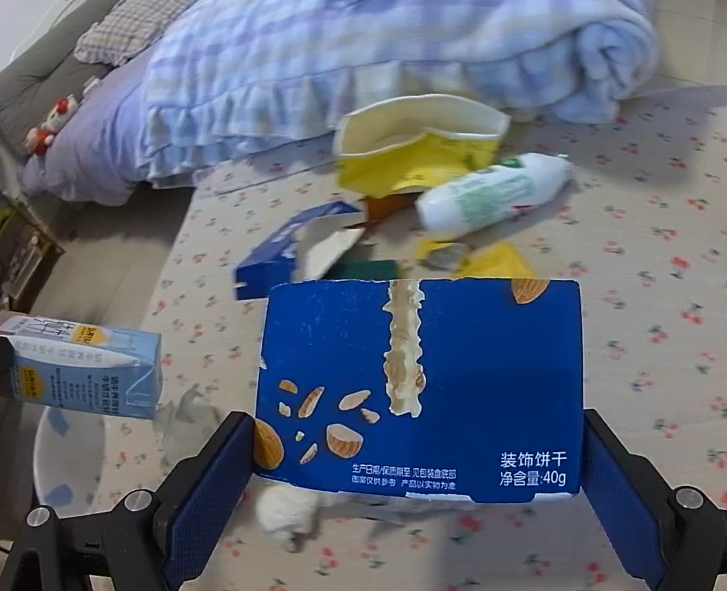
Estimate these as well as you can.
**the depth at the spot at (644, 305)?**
Roughly 20.9 cm from the viewpoint.

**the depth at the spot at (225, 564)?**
Roughly 22.4 cm from the viewpoint.

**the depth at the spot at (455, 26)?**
Roughly 25.6 cm from the viewpoint.

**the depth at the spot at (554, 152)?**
Roughly 29.5 cm from the viewpoint.

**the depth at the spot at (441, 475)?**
Roughly 9.3 cm from the viewpoint.

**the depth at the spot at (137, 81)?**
Roughly 70.0 cm from the viewpoint.

